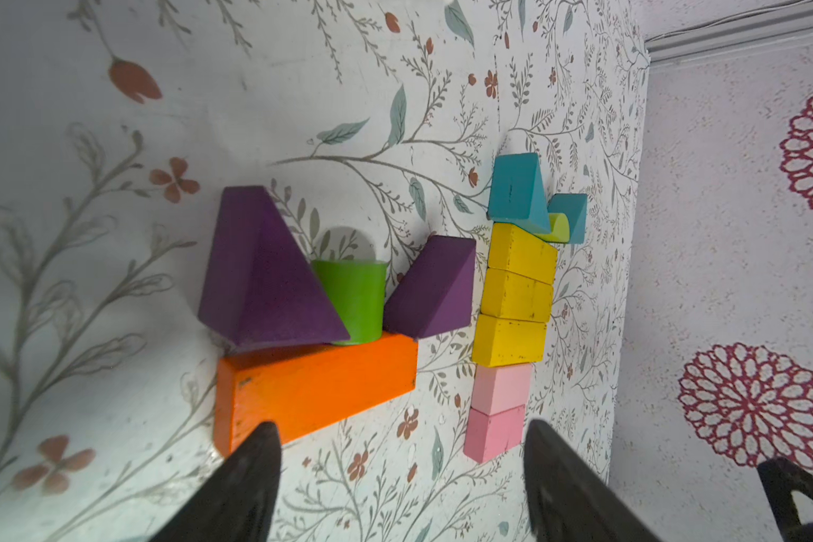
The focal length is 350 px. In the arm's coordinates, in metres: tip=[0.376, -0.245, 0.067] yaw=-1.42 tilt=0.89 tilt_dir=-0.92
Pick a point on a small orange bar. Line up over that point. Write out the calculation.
Small orange bar: at (303, 386)
Where the gripper would land: (320, 384)
Offset right in the image ≈ -0.007 m
Offset up in the image ≈ 0.002 m
Image right, in the arm's axes = (cos(yaw), sin(yaw)) = (cos(-1.42), sin(-1.42)) = (0.150, -0.989)
Image up, in the arm's axes = (-sin(yaw), cos(yaw)) = (0.989, 0.150)
Move = offset right × image right + offset up × image up = -0.007 × (0.150, -0.989) + 0.002 × (0.989, 0.150) = (0.001, 0.007) m
Goal = tip + move = (0.376, -0.245) + (0.001, 0.007) = (0.377, -0.238) m
Length of the move = √(0.001² + 0.007²) = 0.007 m
Lined up before the move (within 0.02 m)? 0.007 < 0.02, so yes
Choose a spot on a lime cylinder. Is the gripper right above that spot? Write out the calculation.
Lime cylinder: at (366, 289)
Where the gripper would land: (320, 384)
Offset right in the image ≈ 0.021 m
Offset up in the image ≈ 0.028 m
Image right, in the arm's axes = (cos(yaw), sin(yaw)) = (cos(-1.42), sin(-1.42)) = (0.150, -0.989)
Image up, in the arm's axes = (-sin(yaw), cos(yaw)) = (0.989, 0.150)
Move = offset right × image right + offset up × image up = 0.021 × (0.150, -0.989) + 0.028 × (0.989, 0.150) = (0.031, -0.017) m
Goal = tip + move = (0.376, -0.245) + (0.031, -0.017) = (0.407, -0.262) m
Length of the move = √(0.031² + (-0.017)²) = 0.035 m
Lined up (within 0.02 m)? 0.035 ≥ 0.02, so no
